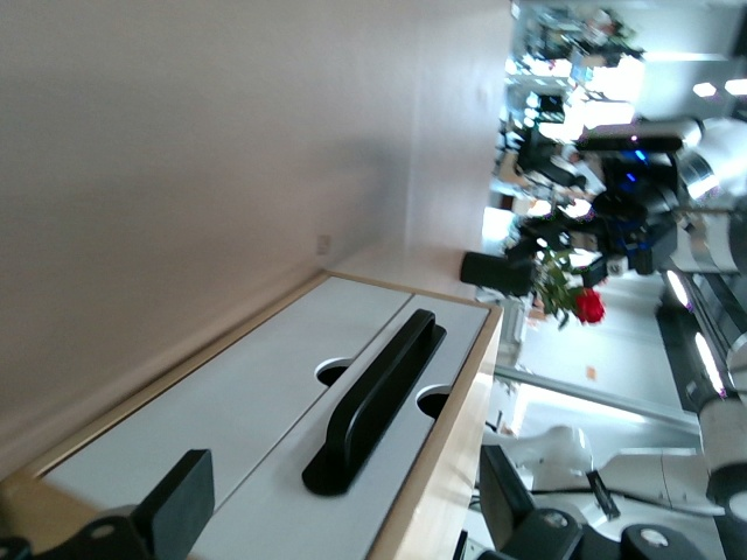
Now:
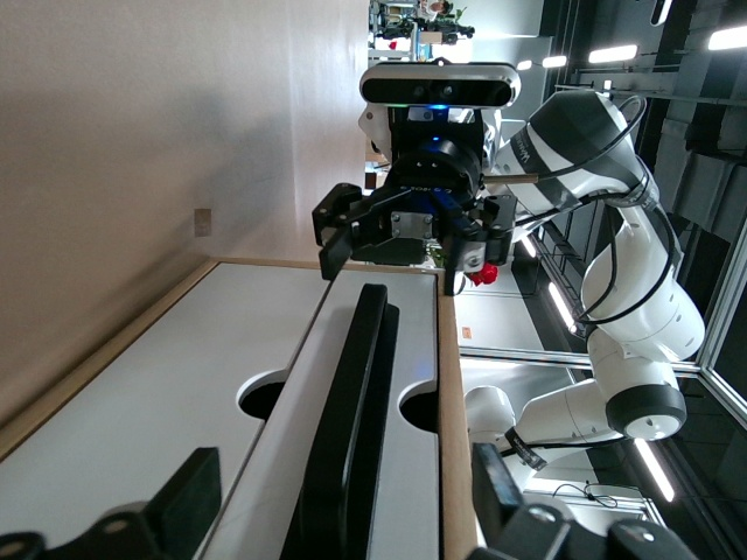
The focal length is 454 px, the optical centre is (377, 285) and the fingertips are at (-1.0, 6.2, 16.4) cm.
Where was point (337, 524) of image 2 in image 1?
[344, 446]
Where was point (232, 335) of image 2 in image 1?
[324, 330]
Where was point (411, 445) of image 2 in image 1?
[414, 421]
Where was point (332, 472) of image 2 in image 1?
[348, 415]
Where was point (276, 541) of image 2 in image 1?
[314, 450]
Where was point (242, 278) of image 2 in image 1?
[343, 290]
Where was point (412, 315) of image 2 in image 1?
[455, 338]
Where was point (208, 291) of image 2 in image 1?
[317, 296]
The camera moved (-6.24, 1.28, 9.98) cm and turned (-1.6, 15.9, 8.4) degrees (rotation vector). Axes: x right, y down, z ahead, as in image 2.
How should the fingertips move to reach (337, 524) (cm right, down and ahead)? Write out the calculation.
Same point in image 1: (344, 446)
Lens distortion: small
With the camera's turn undone = (344, 446) rotated by (1.6, -15.9, -8.4) degrees = (238, 453)
Shift in x = 238 - 337 = -99 px
Pixels from centre = 238 - 377 = -139 px
Depth = (focal length × move right - pixels from centre × move ahead) / shift = (454 × (-6.24) - (-139) × 9.98) / (-99) = (-2832.96 - (-1387.22)) / (-99) = -1445.74 / (-99) = 14.6 cm
Right of the camera = (x - centre x) × depth / focal length = (337 - 377) × 14.6 / 454 = -1.3 cm
Down from the camera = (y - centre y) × depth / focal length = (524 - 285) × 14.6 / 454 = 7.7 cm
From the fingertips = (right, down, depth) - fingertips = (-1.3, 7.7, 14.6) - (-1.0, 6.2, 16.4) = (-0.3, 1.5, -1.8) cm
Is that point where the fingertips would close? maybe
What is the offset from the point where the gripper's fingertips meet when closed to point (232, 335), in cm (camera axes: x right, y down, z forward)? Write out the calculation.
Same point in image 1: (324, 330)
Lens distortion: small
With the camera's turn undone = (324, 330) rotated by (1.6, -15.9, -8.4) degrees = (196, 337)
Shift in x = 196 - 232 = -36 px
Pixels from centre = 196 - 377 = -181 px
Depth = (focal length × move right - pixels from centre × move ahead) / shift = (454 × (-6.24) - (-181) × 9.98) / (-36) = (-2832.96 - (-1806.38)) / (-36) = -1026.58 / (-36) = 28.5 cm
Right of the camera = (x - centre x) × depth / focal length = (232 - 377) × 28.5 / 454 = -9.1 cm
Down from the camera = (y - centre y) × depth / focal length = (335 - 285) × 28.5 / 454 = 3.1 cm
From the fingertips = (right, down, depth) - fingertips = (-9.1, 3.1, 28.5) - (-1.0, 6.2, 16.4) = (-8.1, -3.1, 12.1) cm
Is that point where the fingertips would close? no
